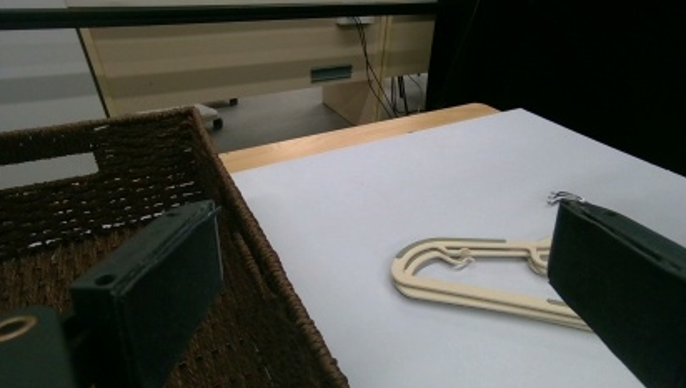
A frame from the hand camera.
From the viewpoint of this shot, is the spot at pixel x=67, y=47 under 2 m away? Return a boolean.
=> True
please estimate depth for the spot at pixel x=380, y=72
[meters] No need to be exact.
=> 1.77
